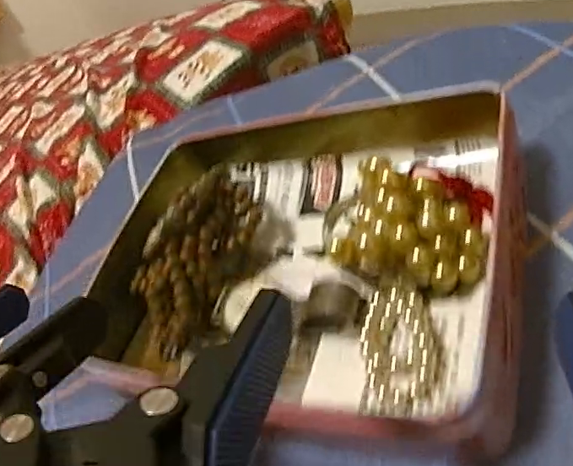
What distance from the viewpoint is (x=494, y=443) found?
146 millimetres

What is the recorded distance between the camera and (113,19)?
2155 mm

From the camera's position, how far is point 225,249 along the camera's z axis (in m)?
0.261

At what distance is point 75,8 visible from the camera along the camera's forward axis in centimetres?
220.9

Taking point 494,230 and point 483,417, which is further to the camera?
point 494,230

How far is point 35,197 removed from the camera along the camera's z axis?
0.471m

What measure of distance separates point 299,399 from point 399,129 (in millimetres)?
137

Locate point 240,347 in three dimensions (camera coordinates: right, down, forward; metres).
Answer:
(-0.010, 0.023, 0.101)

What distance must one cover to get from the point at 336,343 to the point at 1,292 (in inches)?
5.99

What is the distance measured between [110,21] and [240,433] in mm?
2456

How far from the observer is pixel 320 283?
8.56 inches

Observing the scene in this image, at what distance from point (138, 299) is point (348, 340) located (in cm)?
12.5

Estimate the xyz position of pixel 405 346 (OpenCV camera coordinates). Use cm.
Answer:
(4.5, 4.5, 19.7)

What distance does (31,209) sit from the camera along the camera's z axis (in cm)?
45.8

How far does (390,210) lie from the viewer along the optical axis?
19.3cm

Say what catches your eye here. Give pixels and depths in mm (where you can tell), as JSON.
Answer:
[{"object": "silver chain", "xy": [401, 352]}, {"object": "open pink tin", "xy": [500, 268], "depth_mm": 155}, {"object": "red patterned cover", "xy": [51, 142], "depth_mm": 540}]

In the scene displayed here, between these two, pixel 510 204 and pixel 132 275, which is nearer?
pixel 510 204

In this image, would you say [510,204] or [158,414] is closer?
[158,414]
